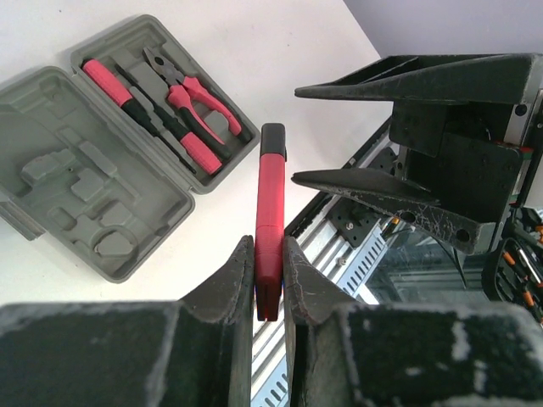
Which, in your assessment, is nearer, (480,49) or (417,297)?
(480,49)

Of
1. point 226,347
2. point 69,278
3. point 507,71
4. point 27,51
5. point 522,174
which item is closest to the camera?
point 226,347

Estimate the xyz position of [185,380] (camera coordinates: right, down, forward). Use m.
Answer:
(-0.011, 0.022, 0.041)

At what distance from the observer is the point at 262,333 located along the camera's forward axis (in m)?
0.402

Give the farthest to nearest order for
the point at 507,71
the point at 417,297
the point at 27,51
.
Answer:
the point at 417,297 > the point at 27,51 > the point at 507,71

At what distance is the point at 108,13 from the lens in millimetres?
388

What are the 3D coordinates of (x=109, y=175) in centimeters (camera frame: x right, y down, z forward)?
(-16.9, -2.9, 33.8)

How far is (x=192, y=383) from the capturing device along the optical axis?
0.044 metres

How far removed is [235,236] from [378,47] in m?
0.535

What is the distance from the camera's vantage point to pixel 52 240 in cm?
31.3

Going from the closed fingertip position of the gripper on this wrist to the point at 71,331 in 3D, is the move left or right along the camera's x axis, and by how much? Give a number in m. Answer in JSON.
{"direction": "left", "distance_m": 0.018}

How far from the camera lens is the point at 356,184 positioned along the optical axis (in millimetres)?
217

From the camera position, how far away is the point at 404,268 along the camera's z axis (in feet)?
3.806

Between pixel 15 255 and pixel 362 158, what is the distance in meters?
0.483

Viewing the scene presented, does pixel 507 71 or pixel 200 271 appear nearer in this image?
pixel 507 71

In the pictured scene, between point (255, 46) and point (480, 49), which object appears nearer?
point (255, 46)

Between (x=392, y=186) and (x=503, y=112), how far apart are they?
7.2cm

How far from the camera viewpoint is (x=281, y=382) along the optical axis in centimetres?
40.0

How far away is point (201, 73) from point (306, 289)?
38.1cm

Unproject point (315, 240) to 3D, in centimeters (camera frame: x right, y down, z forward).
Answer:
(5.9, 5.1, 47.1)

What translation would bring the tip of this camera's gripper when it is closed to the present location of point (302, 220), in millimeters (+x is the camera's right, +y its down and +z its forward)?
(43, 5, 322)

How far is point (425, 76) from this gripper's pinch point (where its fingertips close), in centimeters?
12.2

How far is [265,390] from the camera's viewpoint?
38.7cm

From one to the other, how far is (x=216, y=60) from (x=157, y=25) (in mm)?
87

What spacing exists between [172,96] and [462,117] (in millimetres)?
306

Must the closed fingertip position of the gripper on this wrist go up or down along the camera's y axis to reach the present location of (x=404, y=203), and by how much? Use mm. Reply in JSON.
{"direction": "up", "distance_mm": 19}

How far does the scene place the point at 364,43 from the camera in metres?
0.632
